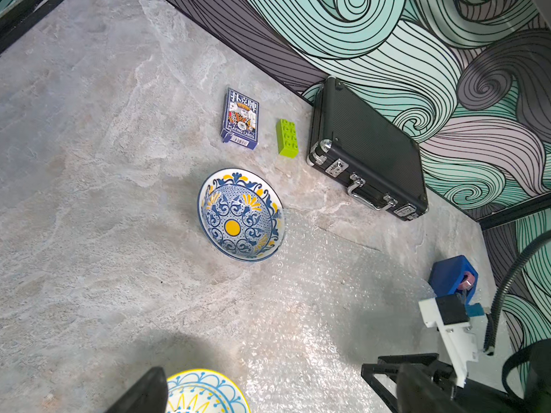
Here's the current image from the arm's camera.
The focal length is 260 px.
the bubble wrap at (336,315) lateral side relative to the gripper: right
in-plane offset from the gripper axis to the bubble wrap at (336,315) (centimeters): right by 8.6 and down by 21.0
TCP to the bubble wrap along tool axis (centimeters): 23.9
